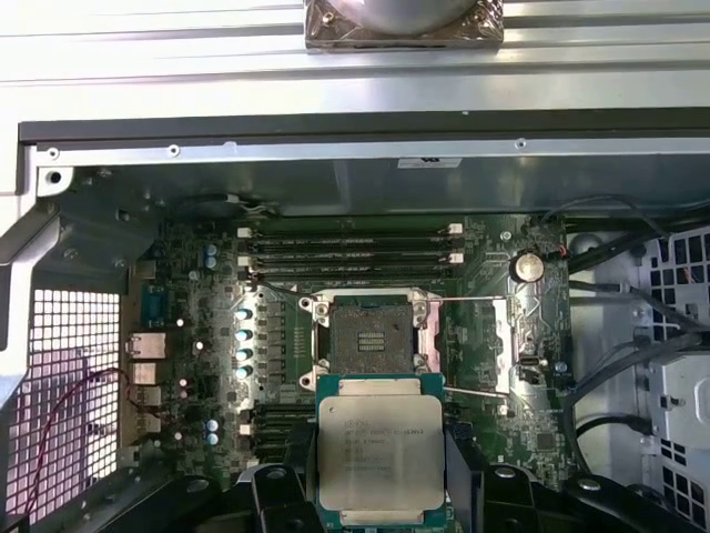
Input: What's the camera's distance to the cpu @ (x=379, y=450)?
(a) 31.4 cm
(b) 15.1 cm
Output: (b) 15.1 cm
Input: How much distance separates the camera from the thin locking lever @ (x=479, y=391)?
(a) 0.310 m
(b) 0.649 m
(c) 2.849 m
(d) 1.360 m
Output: (a) 0.310 m
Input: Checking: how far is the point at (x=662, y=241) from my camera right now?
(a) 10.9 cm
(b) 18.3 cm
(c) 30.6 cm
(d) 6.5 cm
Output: (c) 30.6 cm
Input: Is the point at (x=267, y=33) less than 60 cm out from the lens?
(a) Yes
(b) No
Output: (a) Yes
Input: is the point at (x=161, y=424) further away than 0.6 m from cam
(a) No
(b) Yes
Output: (a) No
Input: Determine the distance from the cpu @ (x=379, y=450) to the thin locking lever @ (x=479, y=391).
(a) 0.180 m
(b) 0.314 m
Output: (a) 0.180 m
